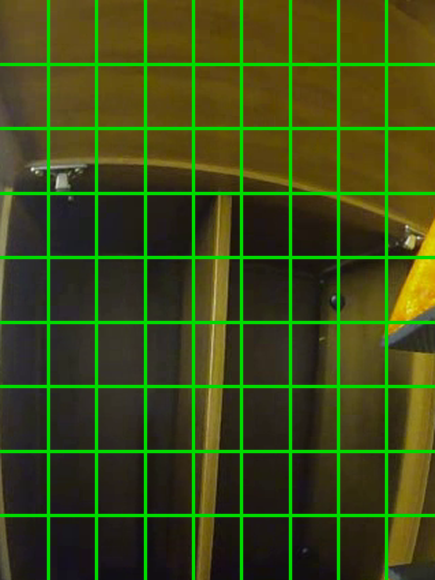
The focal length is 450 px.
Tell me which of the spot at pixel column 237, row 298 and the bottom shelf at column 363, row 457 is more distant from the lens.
The spot at pixel column 237, row 298.
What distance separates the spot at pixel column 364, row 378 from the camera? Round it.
About 56 cm.
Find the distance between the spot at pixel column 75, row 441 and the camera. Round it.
About 62 cm.
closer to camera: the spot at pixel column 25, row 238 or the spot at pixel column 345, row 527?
The spot at pixel column 25, row 238.
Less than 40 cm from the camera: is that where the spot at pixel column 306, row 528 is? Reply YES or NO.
NO.
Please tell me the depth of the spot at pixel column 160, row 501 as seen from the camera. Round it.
About 63 cm.
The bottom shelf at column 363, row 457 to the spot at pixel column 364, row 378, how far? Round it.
About 11 cm.
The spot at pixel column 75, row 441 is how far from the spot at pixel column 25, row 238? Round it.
About 35 cm.
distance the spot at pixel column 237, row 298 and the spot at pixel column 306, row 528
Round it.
About 42 cm.
